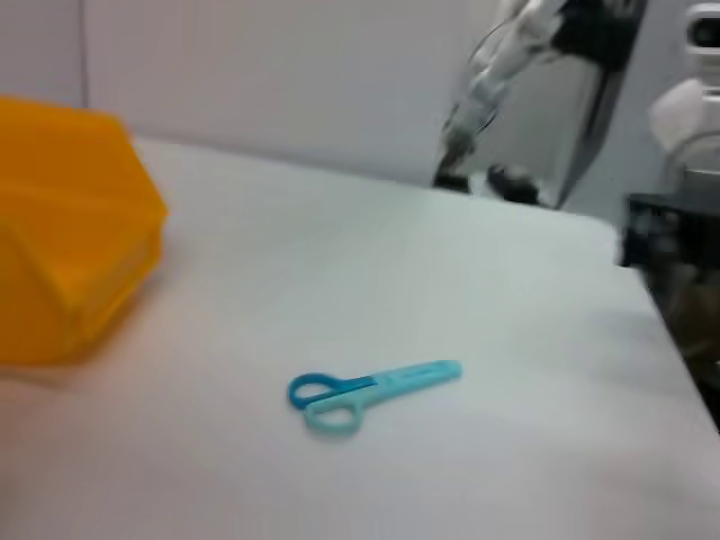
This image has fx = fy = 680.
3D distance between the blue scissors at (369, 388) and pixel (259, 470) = 91mm
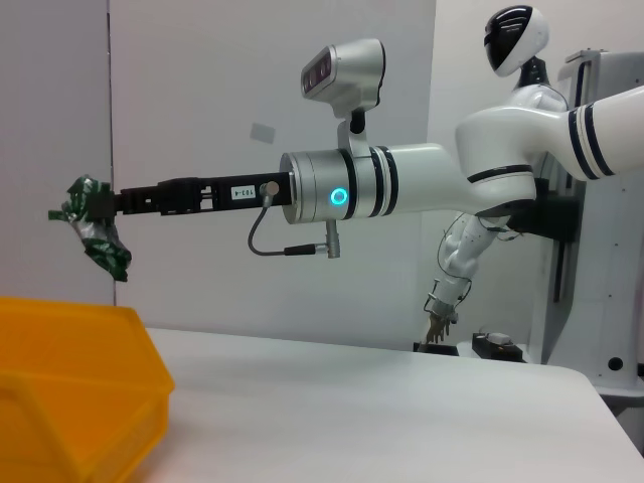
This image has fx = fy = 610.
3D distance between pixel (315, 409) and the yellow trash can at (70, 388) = 224mm
